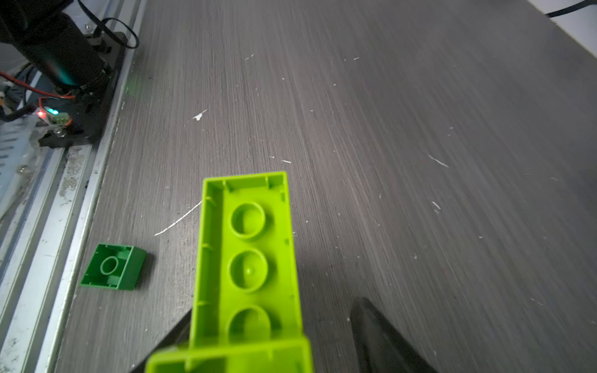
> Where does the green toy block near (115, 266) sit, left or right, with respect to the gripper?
Left.
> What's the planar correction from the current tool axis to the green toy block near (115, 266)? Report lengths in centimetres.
15.0 centimetres left and 4.9 centimetres down.
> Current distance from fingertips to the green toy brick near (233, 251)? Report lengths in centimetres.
4.3 centimetres.
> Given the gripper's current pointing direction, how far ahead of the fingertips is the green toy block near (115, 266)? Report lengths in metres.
0.070 metres.
